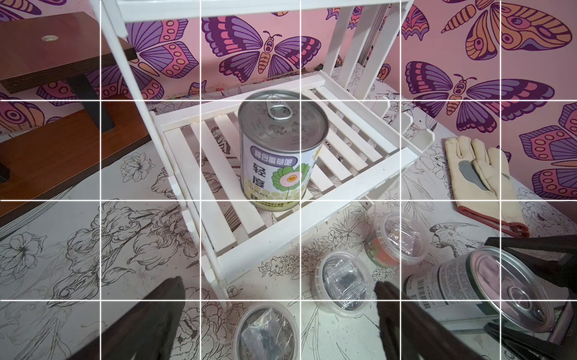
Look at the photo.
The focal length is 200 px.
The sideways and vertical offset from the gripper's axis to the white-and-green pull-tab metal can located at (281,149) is zero centimetres to the right and four centimetres up.
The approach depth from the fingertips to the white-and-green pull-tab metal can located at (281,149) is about eight centimetres.
